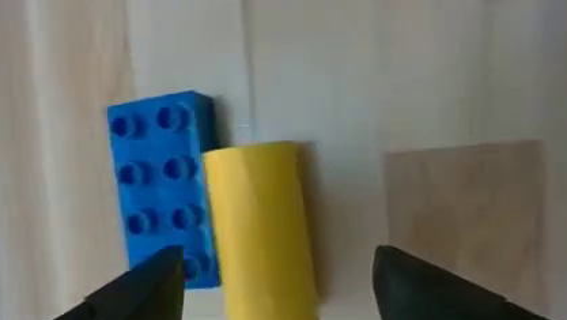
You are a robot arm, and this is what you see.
Input: Is the yellow block seen at (252, 173)'s center x pixel coordinate less than the blue studded block seen at (163, 132)'s?
[1] yes
[2] no
Output: 2
Input: From the camera's viewpoint, should the yellow block seen at (252, 173) be moved left or right to close the sideways gap to the blue studded block seen at (163, 132)?
[1] left
[2] right
Output: 1
